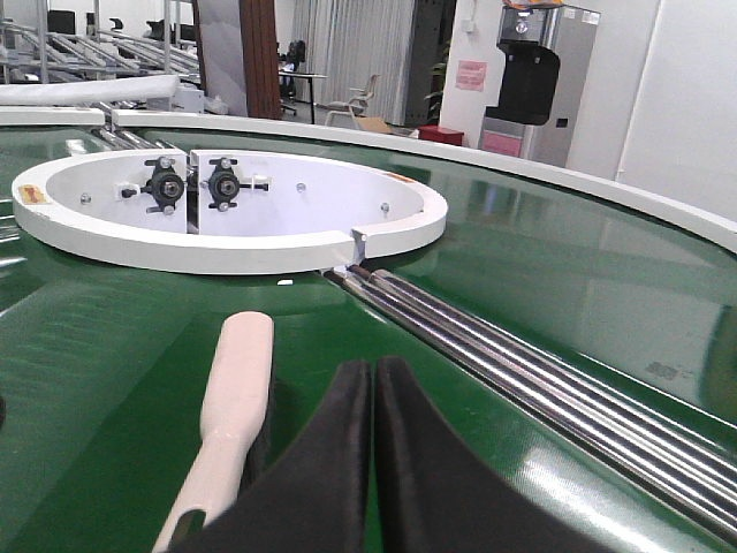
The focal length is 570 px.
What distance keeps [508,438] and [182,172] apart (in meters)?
0.831

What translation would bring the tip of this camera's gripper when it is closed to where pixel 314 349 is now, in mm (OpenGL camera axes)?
(-52, -52, -390)

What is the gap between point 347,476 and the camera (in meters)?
0.075

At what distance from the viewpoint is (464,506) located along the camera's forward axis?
0.218 feet

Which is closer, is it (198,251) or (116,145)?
(198,251)

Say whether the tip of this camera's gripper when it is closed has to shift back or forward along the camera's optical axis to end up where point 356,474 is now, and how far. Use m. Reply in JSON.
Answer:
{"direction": "back", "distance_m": 0.041}

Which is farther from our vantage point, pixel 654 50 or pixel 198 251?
pixel 654 50

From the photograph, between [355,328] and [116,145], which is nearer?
[355,328]

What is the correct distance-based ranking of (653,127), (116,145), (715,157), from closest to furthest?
(116,145) → (715,157) → (653,127)

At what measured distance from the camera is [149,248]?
61.2cm

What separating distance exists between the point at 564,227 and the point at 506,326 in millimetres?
480

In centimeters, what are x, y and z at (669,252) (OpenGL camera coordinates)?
(48.6, 0.9, -94.3)

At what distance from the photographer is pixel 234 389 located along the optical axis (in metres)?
0.339

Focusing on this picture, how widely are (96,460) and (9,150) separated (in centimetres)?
94.8

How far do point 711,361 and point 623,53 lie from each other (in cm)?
300.5

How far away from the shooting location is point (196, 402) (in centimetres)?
41.7

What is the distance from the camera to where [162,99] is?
187.4 centimetres

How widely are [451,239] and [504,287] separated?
7.43 inches

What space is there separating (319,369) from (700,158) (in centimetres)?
302.4

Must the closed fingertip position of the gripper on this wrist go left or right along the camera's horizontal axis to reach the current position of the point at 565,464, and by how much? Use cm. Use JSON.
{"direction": "right", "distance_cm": 13.3}

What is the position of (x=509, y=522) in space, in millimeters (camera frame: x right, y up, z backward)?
(15, -29, -62)

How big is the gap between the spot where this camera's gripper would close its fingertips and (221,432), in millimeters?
199

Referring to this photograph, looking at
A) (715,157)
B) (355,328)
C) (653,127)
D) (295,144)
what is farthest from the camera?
(653,127)

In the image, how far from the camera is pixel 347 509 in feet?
0.218

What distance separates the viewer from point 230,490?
245mm

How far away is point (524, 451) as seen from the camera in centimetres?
40.6

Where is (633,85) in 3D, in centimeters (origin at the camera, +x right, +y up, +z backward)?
(141.2, 93.8, -311.4)
